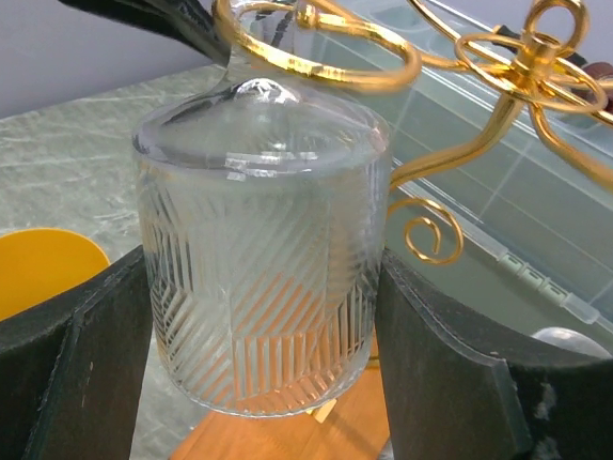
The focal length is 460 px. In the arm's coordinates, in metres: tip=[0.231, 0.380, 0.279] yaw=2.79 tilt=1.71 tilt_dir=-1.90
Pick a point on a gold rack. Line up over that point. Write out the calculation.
Gold rack: pixel (535, 79)
Going straight down, the gripper lands at: (267, 259)
Error right in the image ≈ 0.089 m
Error up in the image ≈ 0.055 m
Image right, in the arm's axes = (cos(yaw), sin(yaw)) = (cos(2.79), sin(2.79)) = (-0.939, 0.344)
Image up, in the arm's axes = (-sin(yaw), cos(yaw)) = (-0.344, -0.939)
Move = error right × image right + error up × image up = 0.089 × (-0.939, 0.344) + 0.055 × (-0.344, -0.939) = (-0.102, -0.021) m
New position = tip + move = (0.231, 0.380) + (-0.102, -0.021) = (0.129, 0.359) m
Distance to move = √((-0.102)² + (-0.021)²) = 0.104 m
Already lined up (within 0.02 m)? 0.104 ≥ 0.02, so no
